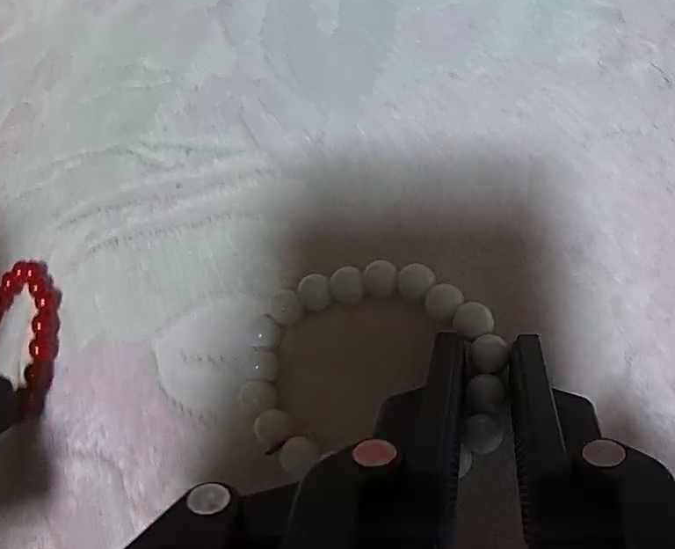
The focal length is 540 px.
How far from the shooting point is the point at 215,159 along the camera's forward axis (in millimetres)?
192

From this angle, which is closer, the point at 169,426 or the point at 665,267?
the point at 665,267

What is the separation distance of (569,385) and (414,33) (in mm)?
148

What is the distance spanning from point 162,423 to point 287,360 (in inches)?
1.68

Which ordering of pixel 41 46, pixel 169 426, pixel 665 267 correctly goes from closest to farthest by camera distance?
1. pixel 665 267
2. pixel 169 426
3. pixel 41 46

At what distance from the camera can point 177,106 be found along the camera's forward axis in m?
0.221

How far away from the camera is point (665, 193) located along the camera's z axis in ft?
0.425

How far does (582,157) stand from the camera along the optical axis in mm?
144

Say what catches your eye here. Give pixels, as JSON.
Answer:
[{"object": "white bead bracelet", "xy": [366, 353]}]

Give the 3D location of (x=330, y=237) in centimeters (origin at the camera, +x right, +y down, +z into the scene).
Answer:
(-0.2, -1.0, 15.6)

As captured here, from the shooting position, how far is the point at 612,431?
10.7 cm

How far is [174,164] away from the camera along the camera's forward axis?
7.82 inches

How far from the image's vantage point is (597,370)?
11.5 cm

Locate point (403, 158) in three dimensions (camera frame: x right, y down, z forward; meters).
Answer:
(0.020, -0.036, 0.164)

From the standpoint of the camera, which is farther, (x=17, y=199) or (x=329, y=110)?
(x=17, y=199)

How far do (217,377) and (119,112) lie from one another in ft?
0.512

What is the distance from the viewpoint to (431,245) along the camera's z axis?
14.6 centimetres
